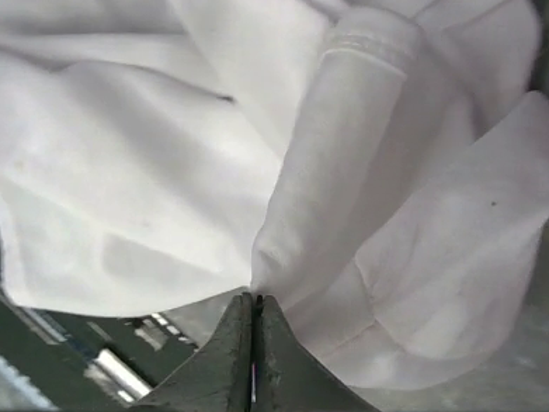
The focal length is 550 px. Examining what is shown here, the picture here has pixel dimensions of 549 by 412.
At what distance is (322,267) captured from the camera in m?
0.16

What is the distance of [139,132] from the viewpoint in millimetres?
272

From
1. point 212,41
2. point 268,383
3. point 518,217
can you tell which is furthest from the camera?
point 212,41

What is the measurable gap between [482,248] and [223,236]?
0.12m

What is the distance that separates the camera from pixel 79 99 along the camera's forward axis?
278 millimetres

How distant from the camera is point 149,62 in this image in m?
0.27

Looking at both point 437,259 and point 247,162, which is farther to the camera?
point 247,162

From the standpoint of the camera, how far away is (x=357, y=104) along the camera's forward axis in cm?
15.5

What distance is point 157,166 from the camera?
0.27 meters

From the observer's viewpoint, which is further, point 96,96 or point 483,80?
point 96,96

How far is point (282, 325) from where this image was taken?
117mm

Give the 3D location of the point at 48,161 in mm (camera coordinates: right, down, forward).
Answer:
(-120, -24, 291)

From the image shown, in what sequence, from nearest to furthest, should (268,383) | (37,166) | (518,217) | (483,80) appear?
(268,383), (518,217), (483,80), (37,166)

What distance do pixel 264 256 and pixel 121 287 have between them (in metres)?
0.18

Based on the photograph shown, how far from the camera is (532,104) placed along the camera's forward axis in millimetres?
214

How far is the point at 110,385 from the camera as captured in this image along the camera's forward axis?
345 mm

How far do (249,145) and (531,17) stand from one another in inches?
4.86

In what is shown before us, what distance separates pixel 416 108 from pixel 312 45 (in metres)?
0.05

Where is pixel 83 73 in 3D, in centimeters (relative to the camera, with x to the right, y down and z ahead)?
(-9.7, -6.6, 28.0)

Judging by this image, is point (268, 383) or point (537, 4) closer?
point (268, 383)

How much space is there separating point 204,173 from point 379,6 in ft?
0.35

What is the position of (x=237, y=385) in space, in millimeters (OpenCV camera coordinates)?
(-6, 29, 85)

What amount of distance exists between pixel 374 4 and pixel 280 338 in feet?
0.51
